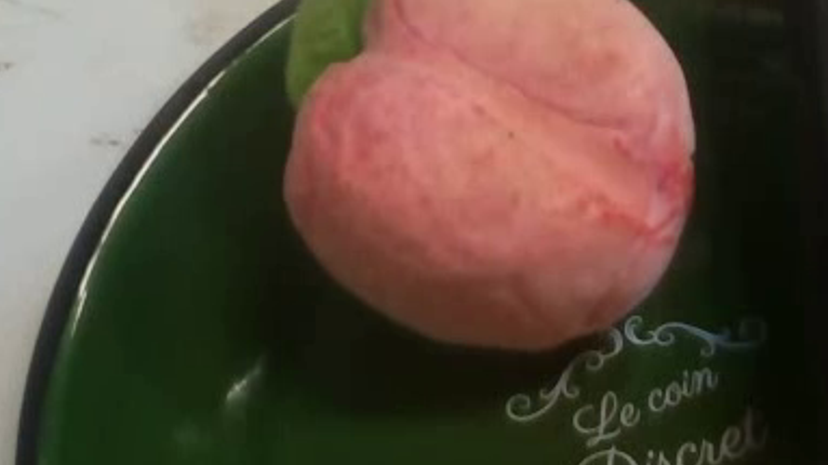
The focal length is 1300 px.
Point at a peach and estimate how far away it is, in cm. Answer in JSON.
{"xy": [489, 171], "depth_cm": 20.7}
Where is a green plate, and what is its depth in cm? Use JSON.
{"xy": [249, 457], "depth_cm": 25.0}
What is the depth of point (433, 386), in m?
0.26
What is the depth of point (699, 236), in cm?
26.0
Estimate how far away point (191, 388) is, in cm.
25.1
